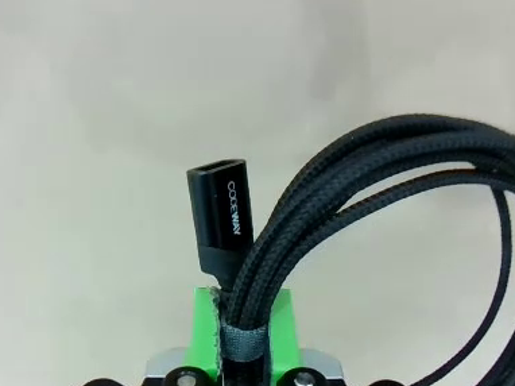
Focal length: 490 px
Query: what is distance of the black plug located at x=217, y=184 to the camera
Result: 12.9 cm
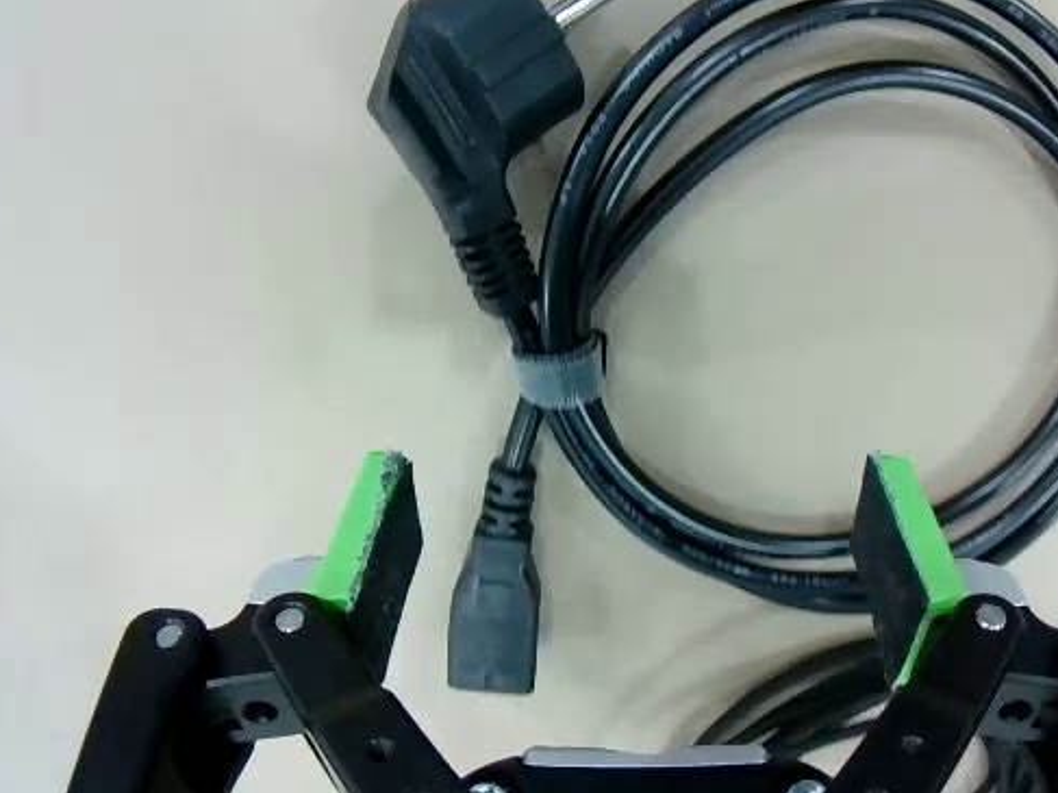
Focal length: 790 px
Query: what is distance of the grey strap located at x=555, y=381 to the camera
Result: 16.2 cm
